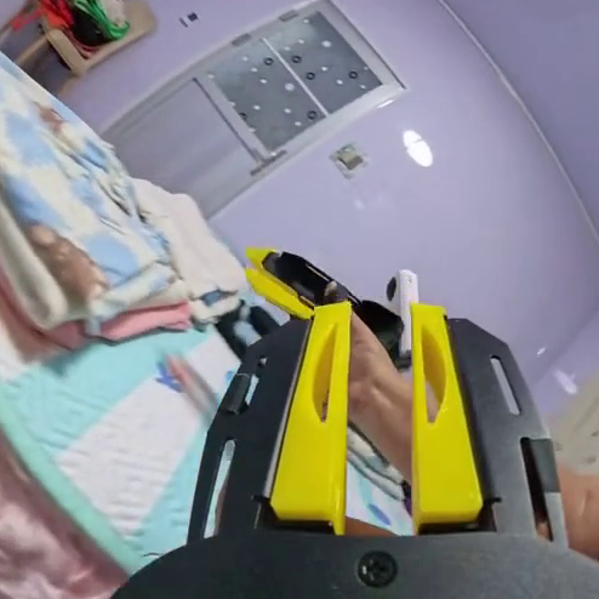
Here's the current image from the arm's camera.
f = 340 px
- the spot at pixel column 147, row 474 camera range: 398 millimetres.
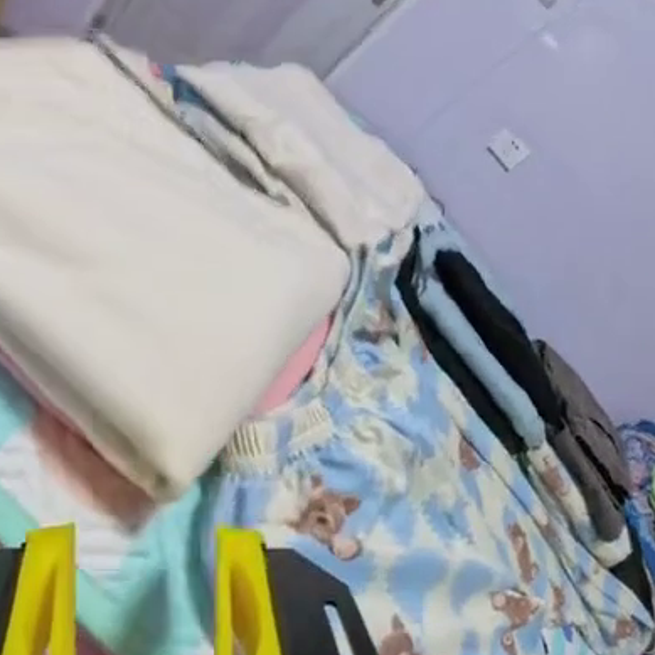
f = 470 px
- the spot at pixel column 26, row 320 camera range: 196 millimetres.
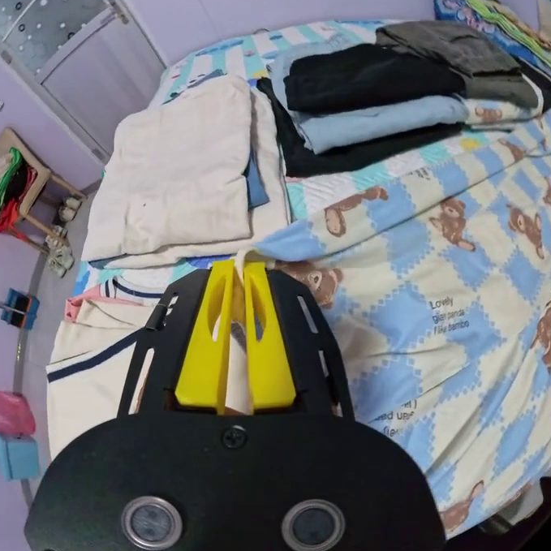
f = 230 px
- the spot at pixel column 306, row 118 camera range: 397 millimetres.
